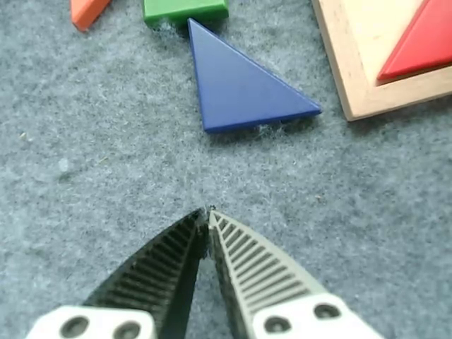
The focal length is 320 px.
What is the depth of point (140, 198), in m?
0.138
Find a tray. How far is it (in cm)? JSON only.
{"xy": [349, 70], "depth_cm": 12.3}
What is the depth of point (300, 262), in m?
0.130
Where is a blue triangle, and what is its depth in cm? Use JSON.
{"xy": [236, 89], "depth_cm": 12.6}
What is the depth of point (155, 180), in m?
0.138
